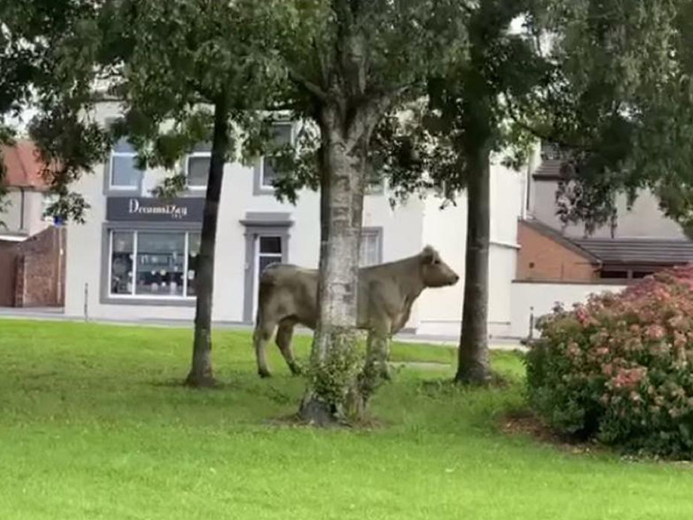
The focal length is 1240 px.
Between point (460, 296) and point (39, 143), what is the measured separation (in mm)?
23834

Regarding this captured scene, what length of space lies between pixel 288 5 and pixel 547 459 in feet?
17.0

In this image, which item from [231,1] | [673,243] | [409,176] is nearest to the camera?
[231,1]

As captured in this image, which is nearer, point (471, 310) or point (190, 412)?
point (190, 412)

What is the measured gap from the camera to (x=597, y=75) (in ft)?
43.4

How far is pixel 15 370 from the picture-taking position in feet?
66.6

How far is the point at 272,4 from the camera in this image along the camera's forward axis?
10.8 meters

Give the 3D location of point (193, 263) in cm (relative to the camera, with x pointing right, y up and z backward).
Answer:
(-537, -13, -4336)

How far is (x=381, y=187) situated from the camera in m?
33.1

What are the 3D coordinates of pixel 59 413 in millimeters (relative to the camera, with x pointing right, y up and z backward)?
(-3441, -1836, -14787)

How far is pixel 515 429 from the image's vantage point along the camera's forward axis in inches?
579

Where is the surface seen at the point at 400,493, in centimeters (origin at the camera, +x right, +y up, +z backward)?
(44, -191, -1008)

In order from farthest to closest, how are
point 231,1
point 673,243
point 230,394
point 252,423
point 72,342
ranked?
point 673,243 → point 72,342 → point 230,394 → point 252,423 → point 231,1

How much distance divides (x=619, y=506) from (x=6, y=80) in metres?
10.7

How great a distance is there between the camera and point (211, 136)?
2024 cm

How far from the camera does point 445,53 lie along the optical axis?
12268 mm

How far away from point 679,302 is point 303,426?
4363mm

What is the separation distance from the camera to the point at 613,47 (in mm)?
12828

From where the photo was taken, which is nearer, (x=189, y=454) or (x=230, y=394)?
(x=189, y=454)

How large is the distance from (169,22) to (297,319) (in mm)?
9186

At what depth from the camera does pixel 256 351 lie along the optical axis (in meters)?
20.5

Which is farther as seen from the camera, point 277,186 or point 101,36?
point 277,186

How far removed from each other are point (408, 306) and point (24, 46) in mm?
7318
